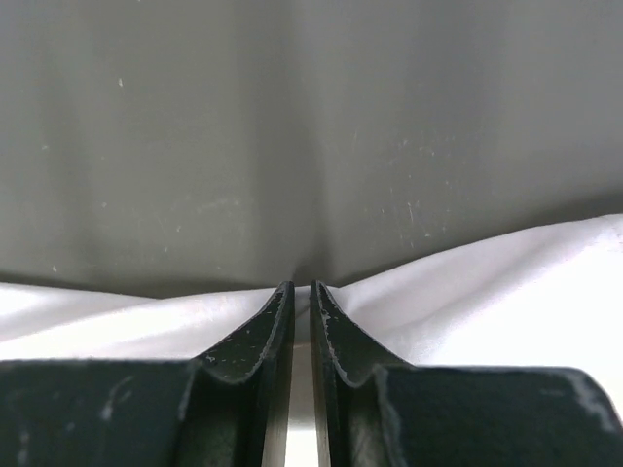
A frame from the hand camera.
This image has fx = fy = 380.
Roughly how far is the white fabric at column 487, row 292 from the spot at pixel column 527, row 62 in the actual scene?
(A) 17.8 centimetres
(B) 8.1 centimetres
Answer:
B
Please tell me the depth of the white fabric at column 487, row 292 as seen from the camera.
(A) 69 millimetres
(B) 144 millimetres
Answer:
B
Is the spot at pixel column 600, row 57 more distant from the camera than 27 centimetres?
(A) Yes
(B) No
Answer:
B
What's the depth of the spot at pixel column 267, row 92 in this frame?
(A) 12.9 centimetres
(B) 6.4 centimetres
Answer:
A
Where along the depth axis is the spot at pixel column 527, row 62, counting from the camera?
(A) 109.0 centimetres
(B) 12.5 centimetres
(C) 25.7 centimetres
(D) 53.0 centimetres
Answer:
B
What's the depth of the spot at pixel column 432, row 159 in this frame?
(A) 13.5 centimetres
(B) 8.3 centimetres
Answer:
A
